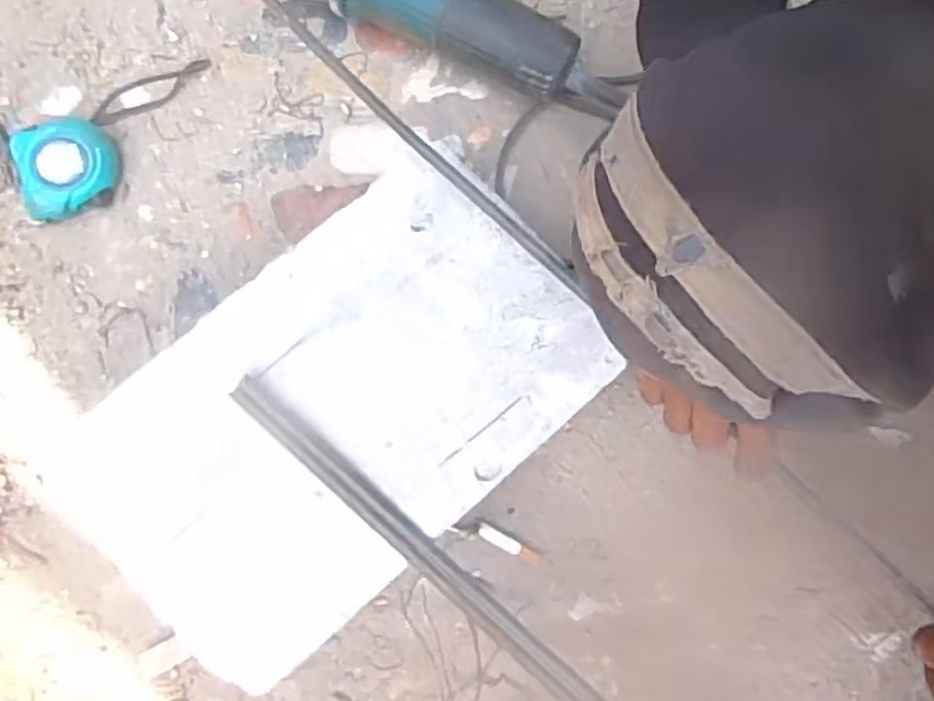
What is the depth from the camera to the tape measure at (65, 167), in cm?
59.2
